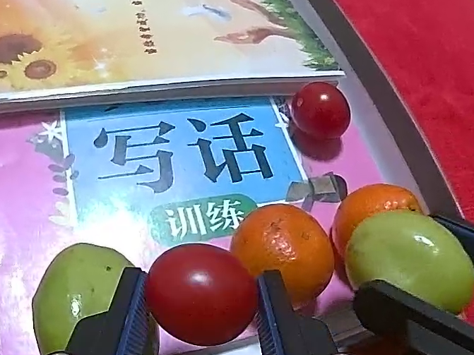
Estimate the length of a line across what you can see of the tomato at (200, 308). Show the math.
Actual size ~ 2.8 cm
Edge pixels: (200, 243), (200, 346)
Size in the image = 346 - 243 = 103 px
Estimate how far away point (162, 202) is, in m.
0.194
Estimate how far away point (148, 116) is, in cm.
21.7
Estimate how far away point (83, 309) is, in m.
0.125
